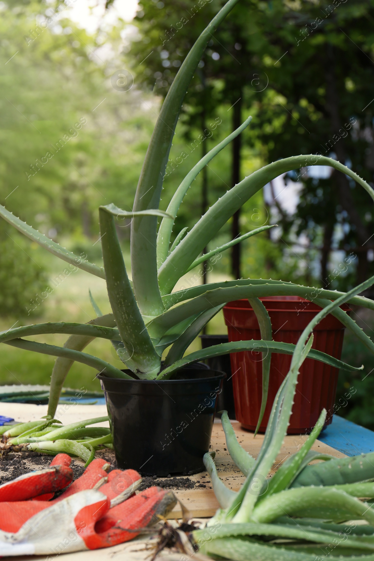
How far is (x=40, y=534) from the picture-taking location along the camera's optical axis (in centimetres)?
51

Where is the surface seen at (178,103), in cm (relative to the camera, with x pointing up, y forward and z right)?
(23, 66, -1)

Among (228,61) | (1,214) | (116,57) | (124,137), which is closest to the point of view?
(1,214)

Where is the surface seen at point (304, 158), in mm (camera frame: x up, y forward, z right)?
(165, 677, 158)

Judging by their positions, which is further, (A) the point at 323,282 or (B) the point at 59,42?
(B) the point at 59,42

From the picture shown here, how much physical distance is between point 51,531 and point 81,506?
1.4 inches

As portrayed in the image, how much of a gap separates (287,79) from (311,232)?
3.42 ft

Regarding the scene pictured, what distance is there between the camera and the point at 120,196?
28.1 ft

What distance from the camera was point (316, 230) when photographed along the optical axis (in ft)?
10.3

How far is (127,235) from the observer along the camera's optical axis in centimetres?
762

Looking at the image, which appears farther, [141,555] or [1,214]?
[1,214]

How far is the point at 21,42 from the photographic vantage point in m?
6.32

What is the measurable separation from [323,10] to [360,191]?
92 centimetres

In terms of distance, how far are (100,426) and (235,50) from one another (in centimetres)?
186

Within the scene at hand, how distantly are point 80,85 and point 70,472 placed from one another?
8.90m

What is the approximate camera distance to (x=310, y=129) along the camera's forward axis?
94.4 inches

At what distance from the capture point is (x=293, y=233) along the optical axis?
319 centimetres

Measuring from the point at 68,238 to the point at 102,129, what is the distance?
2.38 m

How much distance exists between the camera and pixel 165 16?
84.4 inches

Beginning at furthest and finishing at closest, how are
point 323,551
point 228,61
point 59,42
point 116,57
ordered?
point 116,57
point 59,42
point 228,61
point 323,551

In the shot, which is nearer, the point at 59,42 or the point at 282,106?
the point at 282,106

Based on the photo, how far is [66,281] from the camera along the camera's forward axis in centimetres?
701

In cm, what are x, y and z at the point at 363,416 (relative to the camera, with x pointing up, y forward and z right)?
(-56, 205, 73)
